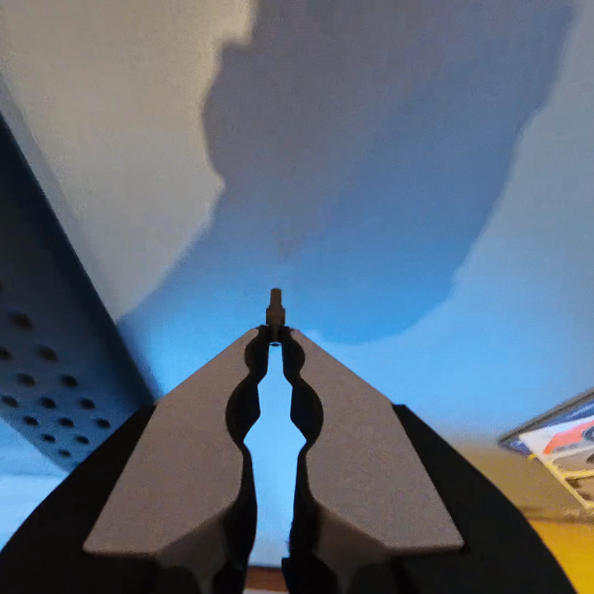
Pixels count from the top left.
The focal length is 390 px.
What distance is point (x=353, y=344) from the camera at? [inches] Around 7.5 inches
What distance is point (x=205, y=425) from the camera at? [inches] Around 3.3 inches
What distance is point (x=200, y=124) from the camera at? [inches] Around 5.3 inches
What distance is point (x=464, y=75) from the camera at? [inches] Around 4.8 inches
What distance is point (x=231, y=32) from the camera at? [inches] Around 4.7 inches
